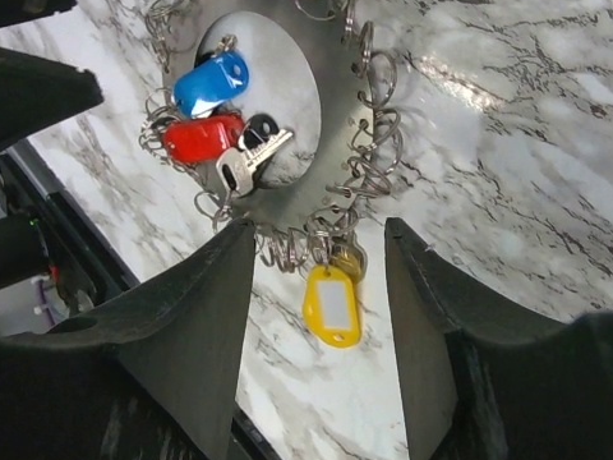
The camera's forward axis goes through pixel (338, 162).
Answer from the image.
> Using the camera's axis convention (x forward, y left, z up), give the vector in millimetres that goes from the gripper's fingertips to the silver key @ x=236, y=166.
(107, 45, 17)
